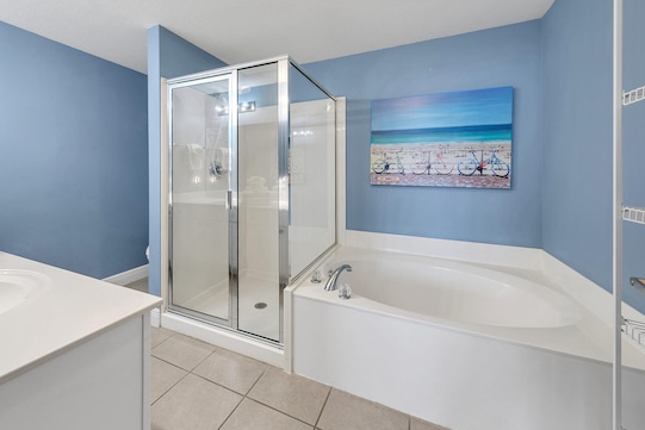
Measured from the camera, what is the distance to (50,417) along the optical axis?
0.51 m

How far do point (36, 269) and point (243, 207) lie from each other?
4.18ft

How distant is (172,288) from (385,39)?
2634 millimetres

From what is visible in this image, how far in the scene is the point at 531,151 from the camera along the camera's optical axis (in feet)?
7.25

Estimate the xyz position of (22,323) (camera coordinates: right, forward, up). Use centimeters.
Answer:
(-67, 58, -24)

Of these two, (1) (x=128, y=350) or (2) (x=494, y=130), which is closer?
(1) (x=128, y=350)

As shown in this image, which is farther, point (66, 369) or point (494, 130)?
point (494, 130)

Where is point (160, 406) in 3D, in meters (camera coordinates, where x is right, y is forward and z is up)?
(-0.83, 1.35, -0.98)

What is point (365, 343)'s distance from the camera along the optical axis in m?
1.49

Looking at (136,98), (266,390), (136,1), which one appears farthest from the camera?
(136,98)

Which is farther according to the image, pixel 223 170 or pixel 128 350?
pixel 223 170

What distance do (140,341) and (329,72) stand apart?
2736 mm

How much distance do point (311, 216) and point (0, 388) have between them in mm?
1985

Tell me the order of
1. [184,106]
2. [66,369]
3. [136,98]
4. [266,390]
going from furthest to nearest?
1. [136,98]
2. [184,106]
3. [266,390]
4. [66,369]

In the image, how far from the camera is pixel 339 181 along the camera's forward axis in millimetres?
2771

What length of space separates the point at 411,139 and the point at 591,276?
1.46 meters

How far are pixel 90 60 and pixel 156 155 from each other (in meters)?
1.35

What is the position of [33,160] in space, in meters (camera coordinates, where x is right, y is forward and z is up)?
(-2.35, 2.21, 0.44)

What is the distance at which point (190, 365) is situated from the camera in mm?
1682

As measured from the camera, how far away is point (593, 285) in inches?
60.9

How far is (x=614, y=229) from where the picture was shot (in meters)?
0.82

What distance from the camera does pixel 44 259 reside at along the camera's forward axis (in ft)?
7.51

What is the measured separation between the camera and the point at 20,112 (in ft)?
6.97
